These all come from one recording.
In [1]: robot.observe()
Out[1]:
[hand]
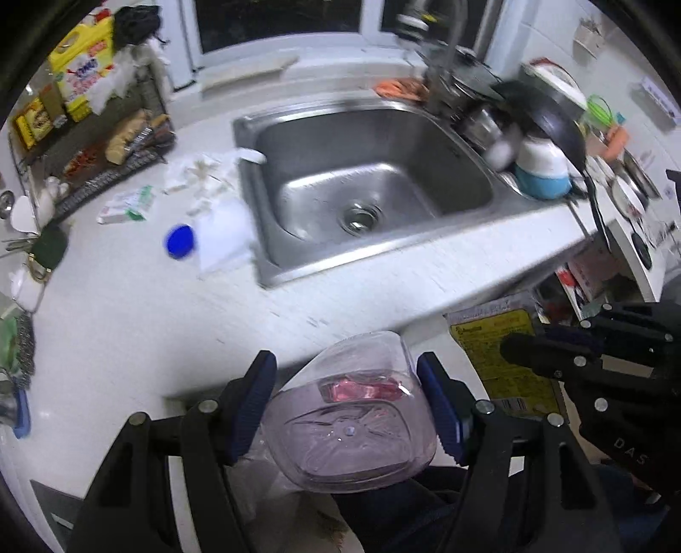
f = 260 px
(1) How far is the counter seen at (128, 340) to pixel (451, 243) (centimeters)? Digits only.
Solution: 42
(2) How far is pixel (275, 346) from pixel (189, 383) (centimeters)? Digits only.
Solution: 10
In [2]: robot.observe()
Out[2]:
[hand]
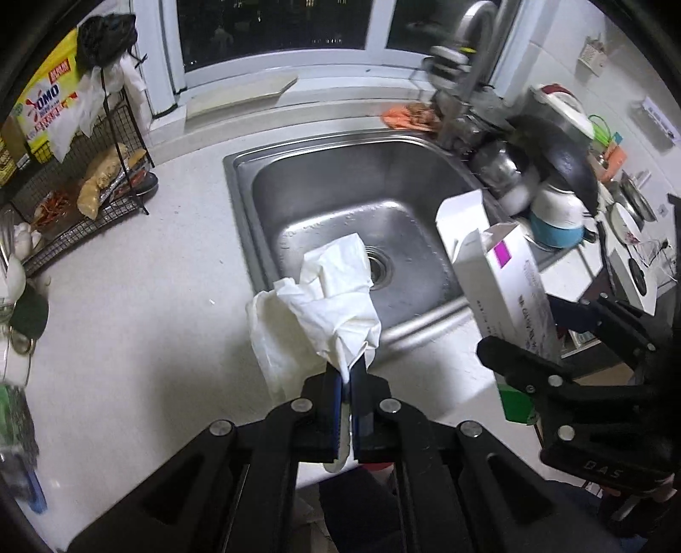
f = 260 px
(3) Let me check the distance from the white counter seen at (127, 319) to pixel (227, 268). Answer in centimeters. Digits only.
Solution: 15
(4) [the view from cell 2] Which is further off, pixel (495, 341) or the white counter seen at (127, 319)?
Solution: white counter seen at (127, 319)
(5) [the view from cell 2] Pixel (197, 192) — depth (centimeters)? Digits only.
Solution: 34
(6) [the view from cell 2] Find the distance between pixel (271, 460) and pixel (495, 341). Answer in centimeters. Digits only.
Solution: 10
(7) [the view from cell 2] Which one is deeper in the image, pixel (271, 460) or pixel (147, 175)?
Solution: pixel (147, 175)
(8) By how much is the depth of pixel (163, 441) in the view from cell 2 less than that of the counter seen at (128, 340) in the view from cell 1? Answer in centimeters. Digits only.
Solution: 4
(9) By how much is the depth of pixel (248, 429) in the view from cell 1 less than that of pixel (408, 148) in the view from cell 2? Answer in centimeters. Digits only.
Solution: 41
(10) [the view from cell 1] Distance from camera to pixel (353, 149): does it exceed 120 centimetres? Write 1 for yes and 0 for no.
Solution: 0
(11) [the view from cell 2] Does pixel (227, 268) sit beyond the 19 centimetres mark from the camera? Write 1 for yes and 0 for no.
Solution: 1
